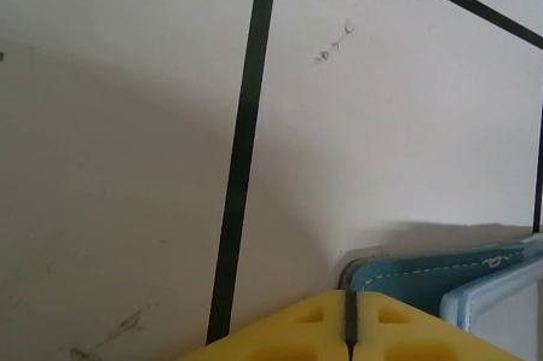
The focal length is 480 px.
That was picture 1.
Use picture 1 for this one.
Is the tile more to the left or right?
Right.

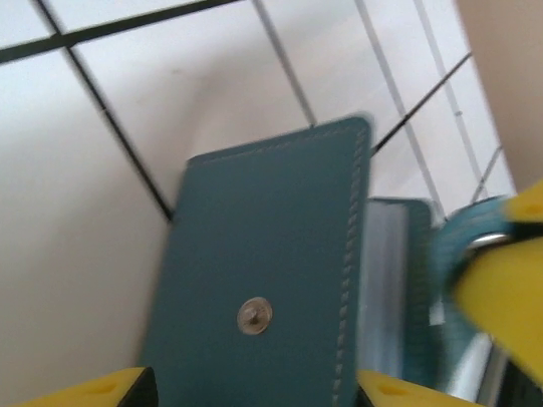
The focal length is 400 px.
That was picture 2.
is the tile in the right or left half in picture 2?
Left.

